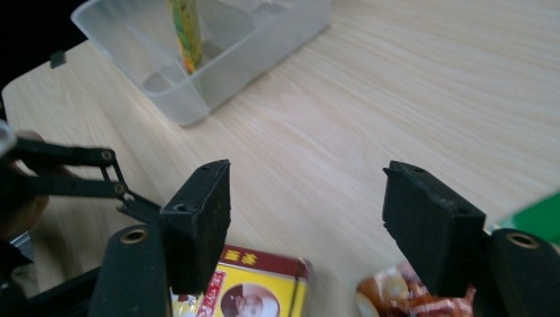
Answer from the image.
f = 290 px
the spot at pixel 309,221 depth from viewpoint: 7.7 inches
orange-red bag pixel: 403,297
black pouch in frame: no
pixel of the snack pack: 260,288
